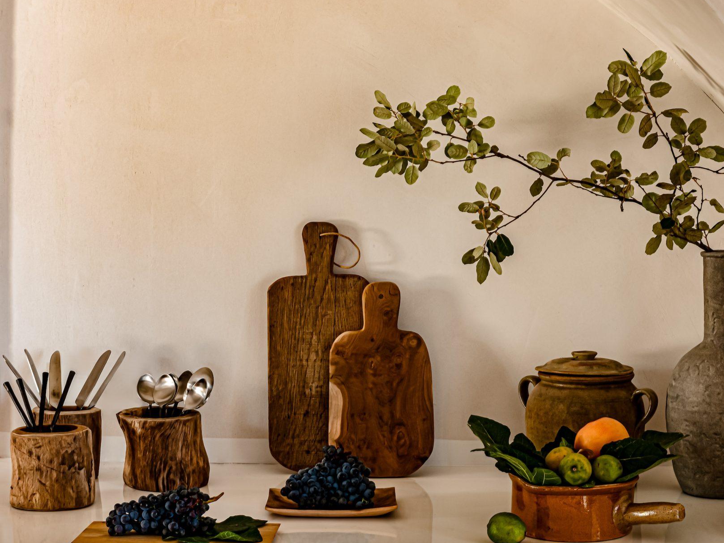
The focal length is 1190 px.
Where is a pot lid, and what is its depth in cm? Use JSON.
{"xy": [586, 365], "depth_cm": 196.7}
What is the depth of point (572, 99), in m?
2.100
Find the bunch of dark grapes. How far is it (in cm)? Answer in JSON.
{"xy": [163, 514], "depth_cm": 171.5}
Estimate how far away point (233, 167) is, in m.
2.143
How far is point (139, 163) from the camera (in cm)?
215.0
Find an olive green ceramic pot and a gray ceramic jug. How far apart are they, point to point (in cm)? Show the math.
Olive green ceramic pot: pixel (583, 396), depth ≈ 194.1 cm
Gray ceramic jug: pixel (719, 398), depth ≈ 186.0 cm
Offset across the image ≈ 20.4 cm
Depth offset = 194.1 − 186.0 = 8.1 cm
Total distance = √(offset across the image² + depth offset²) = √(20.4² + 8.1²) = 21.9 cm
